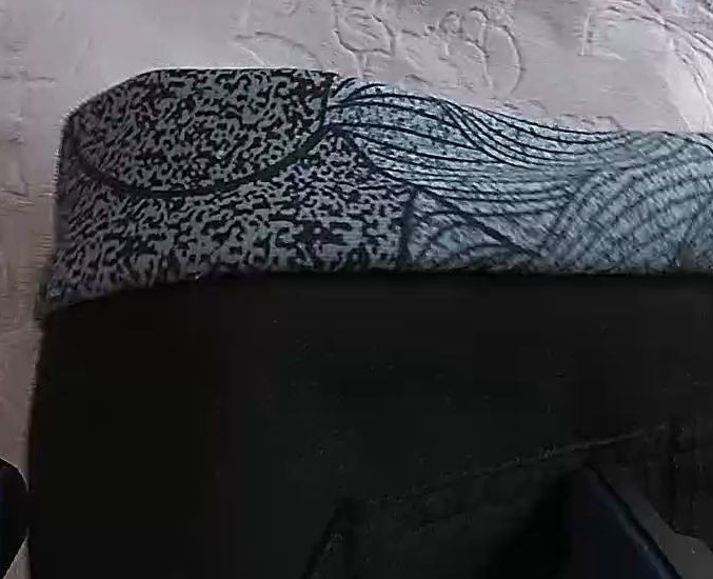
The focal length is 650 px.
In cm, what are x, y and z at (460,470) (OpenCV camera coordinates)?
(1.7, 2.9, 10.0)

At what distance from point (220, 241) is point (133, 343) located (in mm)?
20

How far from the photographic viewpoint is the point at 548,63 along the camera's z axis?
20.3 centimetres

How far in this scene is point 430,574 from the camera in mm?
96

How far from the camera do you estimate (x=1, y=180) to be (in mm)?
151

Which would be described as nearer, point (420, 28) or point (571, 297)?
point (571, 297)

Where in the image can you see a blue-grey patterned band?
(498,201)

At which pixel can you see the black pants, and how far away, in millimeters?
(393, 455), 96 millimeters

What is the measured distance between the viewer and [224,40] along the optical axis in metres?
0.18

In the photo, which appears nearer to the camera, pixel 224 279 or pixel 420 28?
pixel 224 279

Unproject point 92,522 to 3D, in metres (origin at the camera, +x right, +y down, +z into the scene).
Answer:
(-0.039, 0.036, 0.089)

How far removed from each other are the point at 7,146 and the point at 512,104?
15.0 cm

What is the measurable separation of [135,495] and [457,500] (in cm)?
5.0

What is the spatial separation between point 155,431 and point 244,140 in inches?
1.80

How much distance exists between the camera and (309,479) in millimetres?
91

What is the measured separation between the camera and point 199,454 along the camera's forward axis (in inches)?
3.46

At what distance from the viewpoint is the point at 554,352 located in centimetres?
10.7

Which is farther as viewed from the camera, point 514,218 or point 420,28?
point 420,28

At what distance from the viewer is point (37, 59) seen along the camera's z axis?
0.525 ft
